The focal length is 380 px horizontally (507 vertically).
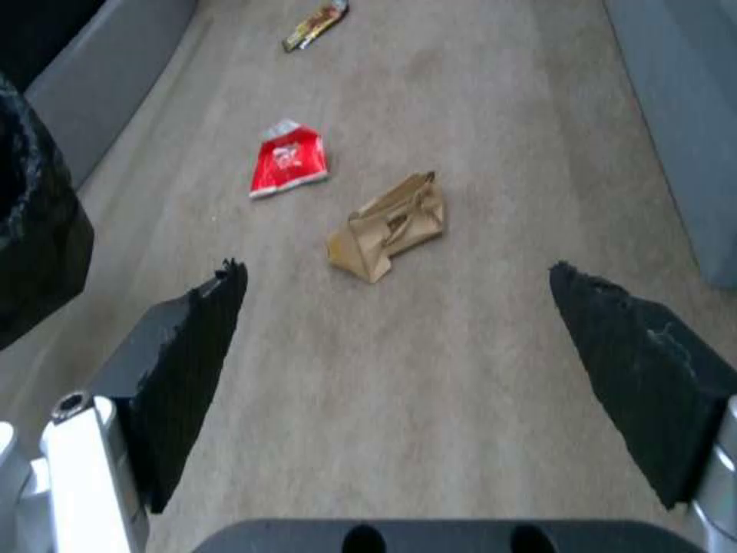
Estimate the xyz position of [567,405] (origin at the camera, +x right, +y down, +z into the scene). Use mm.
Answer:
(207, 101, 388)

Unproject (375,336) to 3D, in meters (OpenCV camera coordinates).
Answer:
(0.008, 0.059, 0.498)

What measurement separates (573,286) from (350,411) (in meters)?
0.38

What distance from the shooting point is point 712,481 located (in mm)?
72

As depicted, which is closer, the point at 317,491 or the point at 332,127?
the point at 317,491

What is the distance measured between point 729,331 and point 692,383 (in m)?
0.42

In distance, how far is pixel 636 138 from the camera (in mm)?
512

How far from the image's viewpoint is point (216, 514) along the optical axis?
45.1 cm

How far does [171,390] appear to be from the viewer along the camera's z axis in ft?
0.27

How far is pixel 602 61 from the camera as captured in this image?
23.63 inches

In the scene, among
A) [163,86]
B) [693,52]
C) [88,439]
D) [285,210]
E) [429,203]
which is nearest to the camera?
[88,439]

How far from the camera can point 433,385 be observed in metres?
0.44

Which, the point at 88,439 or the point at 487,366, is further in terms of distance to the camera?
the point at 487,366

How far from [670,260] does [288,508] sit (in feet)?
1.59

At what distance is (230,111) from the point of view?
91.7 cm

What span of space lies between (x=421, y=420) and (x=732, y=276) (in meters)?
0.33

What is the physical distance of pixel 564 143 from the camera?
548 mm

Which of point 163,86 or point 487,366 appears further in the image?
point 163,86

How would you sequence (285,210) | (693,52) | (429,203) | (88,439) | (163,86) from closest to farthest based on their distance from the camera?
(88,439), (693,52), (429,203), (285,210), (163,86)

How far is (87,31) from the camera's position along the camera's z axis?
0.98m

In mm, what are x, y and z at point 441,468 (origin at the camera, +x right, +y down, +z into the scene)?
(78, 153, 397)

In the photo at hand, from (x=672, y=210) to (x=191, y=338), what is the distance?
1.801 ft

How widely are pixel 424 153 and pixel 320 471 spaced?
16.20 inches
